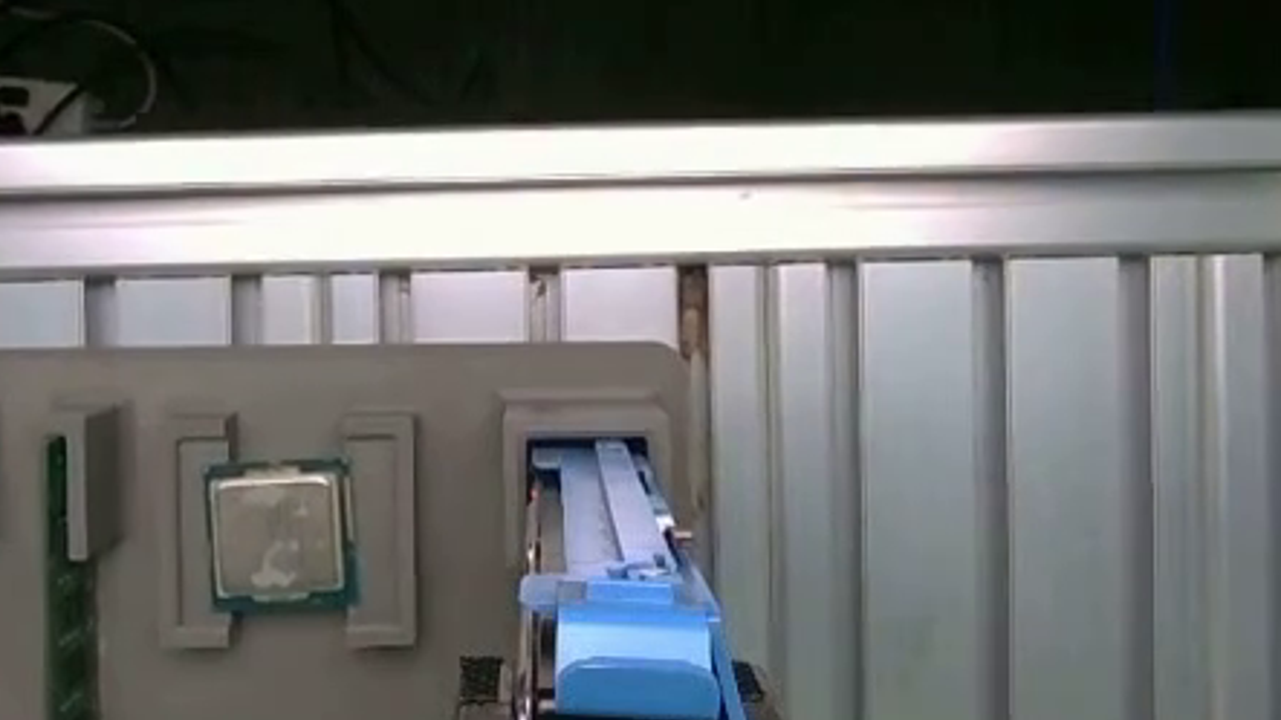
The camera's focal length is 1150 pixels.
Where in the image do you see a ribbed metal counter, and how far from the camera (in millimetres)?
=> (x=1074, y=484), 310 mm
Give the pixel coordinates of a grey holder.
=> (x=7, y=403)
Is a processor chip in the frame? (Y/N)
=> Y
